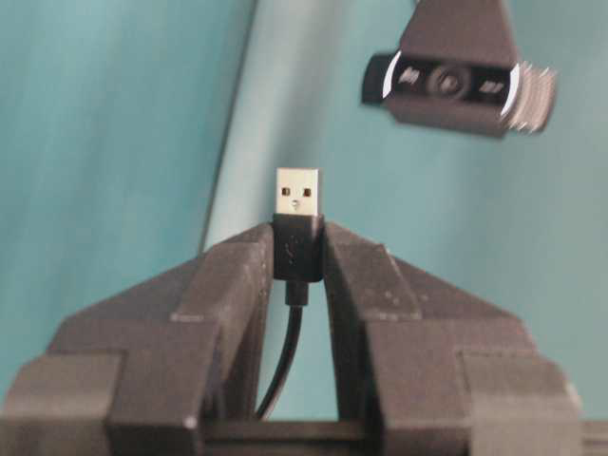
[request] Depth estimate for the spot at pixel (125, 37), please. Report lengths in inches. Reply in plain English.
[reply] The range from the camera to the spot at pixel (125, 37) is 14.5 in.
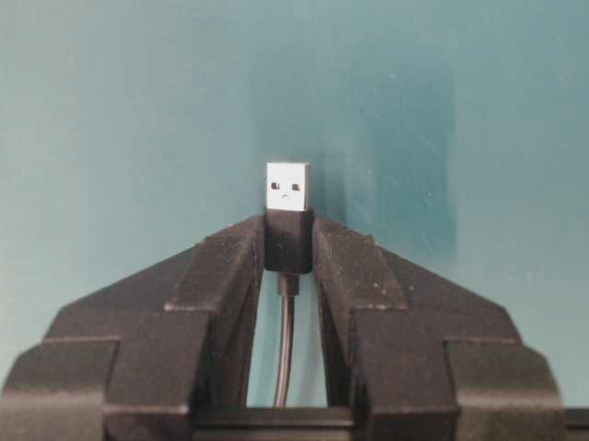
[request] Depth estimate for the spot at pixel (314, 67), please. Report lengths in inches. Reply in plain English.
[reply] The range from the camera to the spot at pixel (314, 67) is 6.8 in.
